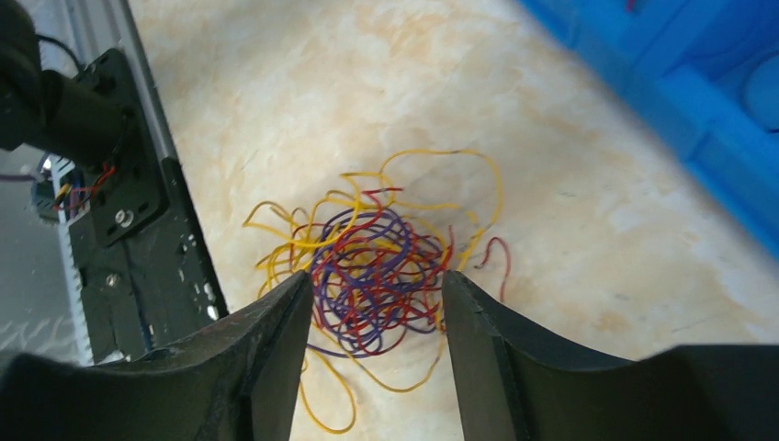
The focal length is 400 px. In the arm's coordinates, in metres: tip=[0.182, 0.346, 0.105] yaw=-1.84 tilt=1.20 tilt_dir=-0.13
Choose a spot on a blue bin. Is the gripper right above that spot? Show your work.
Blue bin: at (683, 54)
Spot straight below the gripper: (431, 304)
Gap right in the image ≈ 0.122 m
Gap up in the image ≈ 0.089 m
Image right, in the arm's axes = (cos(yaw), sin(yaw)) = (cos(-1.84), sin(-1.84)) = (-0.266, -0.964)
Image up, in the arm's axes = (-sin(yaw), cos(yaw)) = (0.964, -0.266)
Move = gap right * image right + gap up * image up = 0.122 * (-0.266, -0.964) + 0.089 * (0.964, -0.266) = (0.053, -0.141) m
New position = tip + move = (0.182, 0.346) + (0.053, -0.141) = (0.235, 0.205) m
Distance to move = sqrt(0.053^2 + (-0.141)^2) = 0.151 m
Lined up (within 0.02 m)? 0.151 >= 0.02, so no
